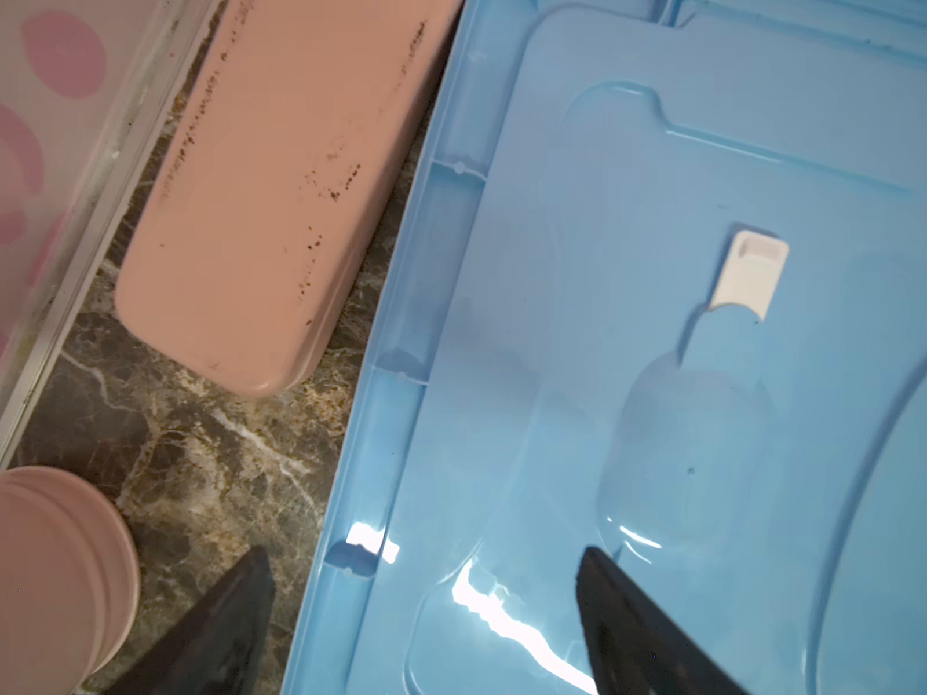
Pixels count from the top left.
[request] If you faced the camera, which of your ears, left or right, would be farther from the pink case seen at (271, 198)?
[reply] Left.
[request] Seen from the wrist camera, should the robot steer its gripper right or left to retreat from the pink cup seen at (0, 565)?
[reply] Right.
